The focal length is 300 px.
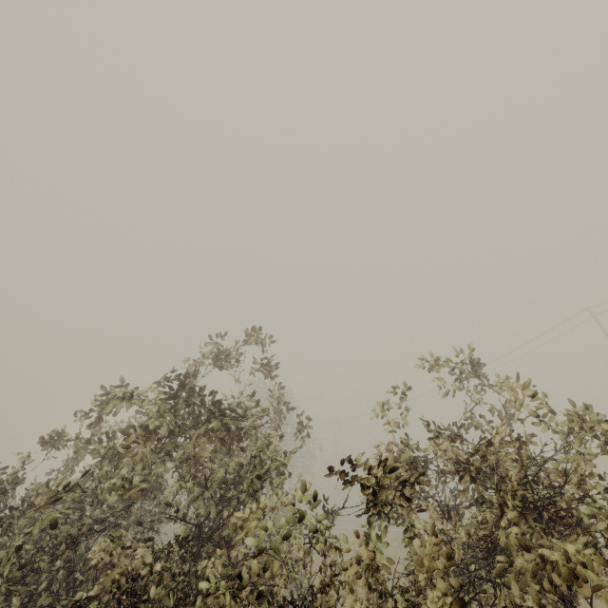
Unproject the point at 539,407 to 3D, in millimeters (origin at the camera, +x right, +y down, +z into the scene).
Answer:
(2012, 882, 2602)

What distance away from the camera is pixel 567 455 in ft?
9.98

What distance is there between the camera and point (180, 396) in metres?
5.00

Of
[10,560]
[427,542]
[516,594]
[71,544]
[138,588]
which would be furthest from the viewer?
[71,544]

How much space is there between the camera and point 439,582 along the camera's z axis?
5.65 feet

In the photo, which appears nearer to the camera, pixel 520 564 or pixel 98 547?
pixel 520 564

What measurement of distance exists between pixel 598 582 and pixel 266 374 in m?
4.94

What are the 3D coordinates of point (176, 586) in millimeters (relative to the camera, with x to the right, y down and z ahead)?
(-1468, 3247, 3492)

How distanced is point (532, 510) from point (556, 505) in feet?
2.03

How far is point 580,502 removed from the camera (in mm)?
2826

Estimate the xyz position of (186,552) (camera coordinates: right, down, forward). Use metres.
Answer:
(-1.54, 3.26, 3.99)

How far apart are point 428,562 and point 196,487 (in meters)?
3.88

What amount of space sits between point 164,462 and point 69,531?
134 centimetres

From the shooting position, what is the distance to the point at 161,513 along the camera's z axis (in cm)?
429

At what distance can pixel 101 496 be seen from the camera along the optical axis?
4754 millimetres

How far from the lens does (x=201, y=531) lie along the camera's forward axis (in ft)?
14.7

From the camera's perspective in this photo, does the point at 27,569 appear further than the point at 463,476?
Yes

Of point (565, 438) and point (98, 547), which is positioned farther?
point (98, 547)

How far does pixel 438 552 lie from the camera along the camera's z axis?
1846mm

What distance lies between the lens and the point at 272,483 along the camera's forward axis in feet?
17.3

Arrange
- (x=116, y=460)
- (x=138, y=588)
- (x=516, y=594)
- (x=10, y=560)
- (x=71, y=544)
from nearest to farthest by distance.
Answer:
(x=516, y=594)
(x=10, y=560)
(x=138, y=588)
(x=71, y=544)
(x=116, y=460)

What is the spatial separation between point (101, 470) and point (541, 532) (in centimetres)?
616

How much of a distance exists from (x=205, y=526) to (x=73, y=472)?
2.55 metres
